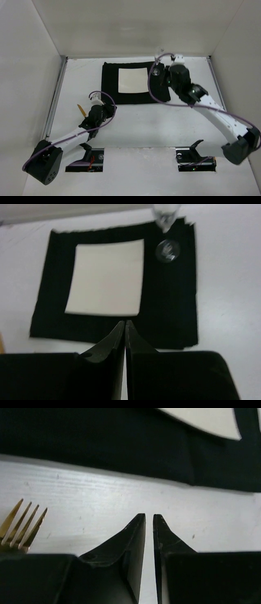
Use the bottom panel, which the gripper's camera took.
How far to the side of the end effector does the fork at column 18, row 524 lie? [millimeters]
Left 102 millimeters.

